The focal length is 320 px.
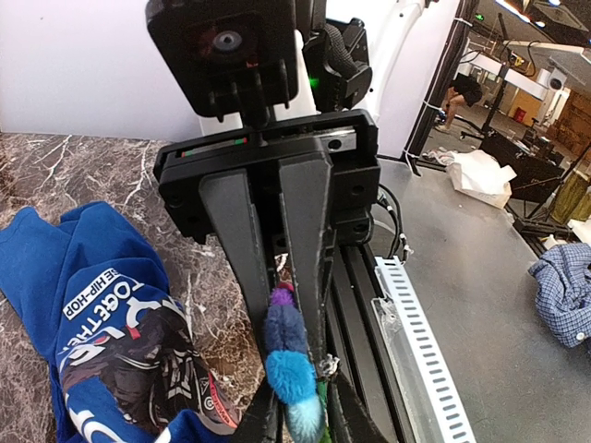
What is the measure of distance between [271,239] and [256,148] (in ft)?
0.161

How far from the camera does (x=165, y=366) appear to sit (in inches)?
7.05

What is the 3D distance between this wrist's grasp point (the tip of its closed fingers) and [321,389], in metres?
0.014

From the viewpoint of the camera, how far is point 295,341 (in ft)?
0.278

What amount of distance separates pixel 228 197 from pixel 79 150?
512 mm

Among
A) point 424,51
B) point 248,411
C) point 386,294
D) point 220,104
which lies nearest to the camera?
point 248,411

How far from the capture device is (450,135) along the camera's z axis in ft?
12.355

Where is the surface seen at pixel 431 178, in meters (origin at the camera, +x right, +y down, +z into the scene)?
(0.323, -0.094, 0.676)

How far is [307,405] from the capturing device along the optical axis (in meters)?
0.075

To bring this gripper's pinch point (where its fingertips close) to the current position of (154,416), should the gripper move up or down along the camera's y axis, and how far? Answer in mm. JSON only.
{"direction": "down", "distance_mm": 61}

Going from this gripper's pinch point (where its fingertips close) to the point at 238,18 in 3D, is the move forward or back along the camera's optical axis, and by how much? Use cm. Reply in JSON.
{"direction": "back", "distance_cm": 2.8}

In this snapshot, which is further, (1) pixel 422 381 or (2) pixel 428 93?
(2) pixel 428 93

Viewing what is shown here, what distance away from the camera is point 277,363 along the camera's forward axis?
0.081 meters

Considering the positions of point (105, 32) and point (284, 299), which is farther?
point (105, 32)

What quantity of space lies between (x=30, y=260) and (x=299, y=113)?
0.973ft

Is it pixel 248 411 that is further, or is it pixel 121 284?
pixel 121 284

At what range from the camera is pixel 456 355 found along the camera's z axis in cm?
31.2

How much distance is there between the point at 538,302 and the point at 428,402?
0.289 meters

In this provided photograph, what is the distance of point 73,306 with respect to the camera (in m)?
0.205

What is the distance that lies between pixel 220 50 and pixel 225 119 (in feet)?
0.205

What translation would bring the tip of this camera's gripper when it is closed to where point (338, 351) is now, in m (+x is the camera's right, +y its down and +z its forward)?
(0.045, 0.078, 0.206)

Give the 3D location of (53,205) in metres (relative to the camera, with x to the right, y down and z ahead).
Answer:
(-0.329, -0.020, 0.353)

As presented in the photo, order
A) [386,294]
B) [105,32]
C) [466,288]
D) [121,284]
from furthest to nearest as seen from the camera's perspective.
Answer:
[105,32] → [466,288] → [386,294] → [121,284]

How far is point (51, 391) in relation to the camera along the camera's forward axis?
0.600 feet

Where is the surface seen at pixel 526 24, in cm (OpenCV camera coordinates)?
(367.5, -303.8, 331.4)

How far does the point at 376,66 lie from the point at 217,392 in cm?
39.1

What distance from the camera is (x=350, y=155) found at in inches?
5.64
